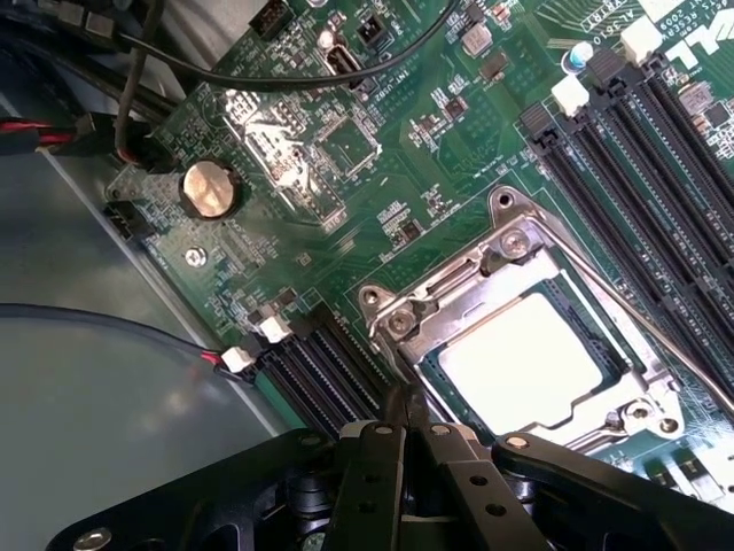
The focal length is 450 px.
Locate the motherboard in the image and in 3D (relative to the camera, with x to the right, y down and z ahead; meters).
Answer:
(379,172), at (0.004, -0.037, 0.153)

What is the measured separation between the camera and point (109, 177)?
0.179 m

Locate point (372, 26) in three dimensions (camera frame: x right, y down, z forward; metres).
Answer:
(0.002, -0.077, 0.136)

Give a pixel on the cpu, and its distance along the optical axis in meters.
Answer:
(522, 358), 0.150 meters

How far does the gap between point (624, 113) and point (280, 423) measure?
16.2cm

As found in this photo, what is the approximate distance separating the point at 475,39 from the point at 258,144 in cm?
7.9

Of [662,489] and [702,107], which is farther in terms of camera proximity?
[702,107]

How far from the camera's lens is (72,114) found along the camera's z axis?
0.185m

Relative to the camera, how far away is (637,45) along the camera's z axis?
0.369 ft

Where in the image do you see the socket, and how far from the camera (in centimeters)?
[539,333], 14.7 centimeters

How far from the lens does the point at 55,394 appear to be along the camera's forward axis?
0.398ft

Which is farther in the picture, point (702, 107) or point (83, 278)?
point (83, 278)

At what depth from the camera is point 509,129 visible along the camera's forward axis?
14.1cm

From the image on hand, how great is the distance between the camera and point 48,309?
132 mm

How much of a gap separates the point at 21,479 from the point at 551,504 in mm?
120

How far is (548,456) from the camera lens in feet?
0.325

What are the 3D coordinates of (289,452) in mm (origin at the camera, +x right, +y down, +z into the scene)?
(-17, 39, 101)

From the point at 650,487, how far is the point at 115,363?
0.146 metres

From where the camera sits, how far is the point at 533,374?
0.151 m
